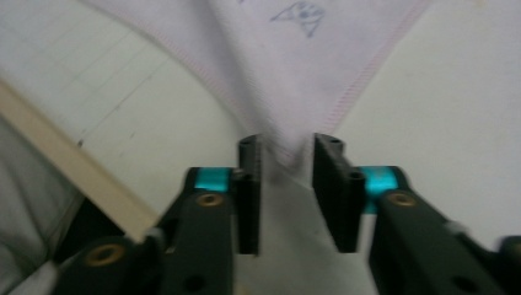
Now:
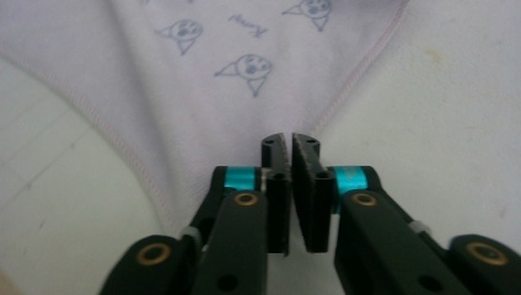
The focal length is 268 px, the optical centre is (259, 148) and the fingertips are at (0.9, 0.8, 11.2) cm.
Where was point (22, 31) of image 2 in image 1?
out of view
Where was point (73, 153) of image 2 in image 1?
[150, 83]
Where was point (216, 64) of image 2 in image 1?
[272, 10]
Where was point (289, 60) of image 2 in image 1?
[339, 7]
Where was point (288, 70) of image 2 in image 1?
[336, 17]
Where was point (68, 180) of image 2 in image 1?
[149, 104]
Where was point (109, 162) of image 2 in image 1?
[183, 91]
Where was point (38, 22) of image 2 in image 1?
out of view
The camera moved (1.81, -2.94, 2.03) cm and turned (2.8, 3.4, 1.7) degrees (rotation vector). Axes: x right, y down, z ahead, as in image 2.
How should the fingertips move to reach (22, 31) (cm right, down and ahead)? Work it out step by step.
Match in image 1: out of view, so can't triangulate
Estimated depth ~ 17.2 cm
Right of the camera ~ -15.4 cm
Down from the camera ~ -7.6 cm
From the fingertips = (right, down, depth) - fingertips = (-15.4, -7.6, 17.2) - (0.9, 0.8, 11.2) = (-16.3, -8.4, 6.0) cm
If I closed now, would that point be between the fingertips? no
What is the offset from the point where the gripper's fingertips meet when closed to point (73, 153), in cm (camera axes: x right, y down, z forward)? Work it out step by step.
Match in image 1: (150, 83)
Lens distortion: small
Without the rotation = (150, 83) rotated by (-2.8, -3.4, -1.7) degrees = (131, 99)
Shift in x = 131 - 73 = 58 px
Pixels from centre = 131 - 259 = -128 px
Depth = (focal length * move right - pixels from centre * move ahead) / shift = (268 * 1.81 - (-128) * 2.03) / 58 = (485.08 - (-259.84)) / 58 = 744.92 / 58 = 12.8 cm
Right of the camera = (x - centre x) * depth / focal length = (73 - 259) * 12.8 / 268 = -8.9 cm
Down from the camera = (y - centre y) * depth / focal length = (153 - 148) * 12.8 / 268 = 0.2 cm
From the fingertips = (right, down, depth) - fingertips = (-8.9, 0.2, 12.8) - (0.9, 0.8, 11.2) = (-9.8, -0.6, 1.6) cm
If I closed now, would that point be between the fingertips? no
